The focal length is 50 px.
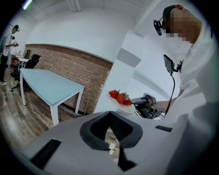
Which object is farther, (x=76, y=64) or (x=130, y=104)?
(x=76, y=64)

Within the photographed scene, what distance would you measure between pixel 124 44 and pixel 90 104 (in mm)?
1366

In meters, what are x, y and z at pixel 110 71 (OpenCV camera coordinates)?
(0.012, -0.267, 0.894)

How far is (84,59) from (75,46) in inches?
12.84

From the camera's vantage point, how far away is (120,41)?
0.842 m

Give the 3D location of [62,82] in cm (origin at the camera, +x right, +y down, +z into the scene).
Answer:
(-78.7, -6.9, 68.6)

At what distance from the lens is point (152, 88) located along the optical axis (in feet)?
3.713

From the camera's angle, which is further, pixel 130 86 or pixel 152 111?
pixel 130 86

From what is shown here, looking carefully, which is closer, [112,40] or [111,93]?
[111,93]

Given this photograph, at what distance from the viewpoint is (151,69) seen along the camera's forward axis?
1.021m

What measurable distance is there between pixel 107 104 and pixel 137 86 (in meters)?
0.747

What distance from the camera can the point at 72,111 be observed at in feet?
3.497

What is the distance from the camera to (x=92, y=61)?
0.988 metres

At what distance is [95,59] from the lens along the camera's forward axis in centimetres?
98.7

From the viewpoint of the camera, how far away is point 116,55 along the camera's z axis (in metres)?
0.890

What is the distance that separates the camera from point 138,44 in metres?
0.695

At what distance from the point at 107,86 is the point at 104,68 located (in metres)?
0.410
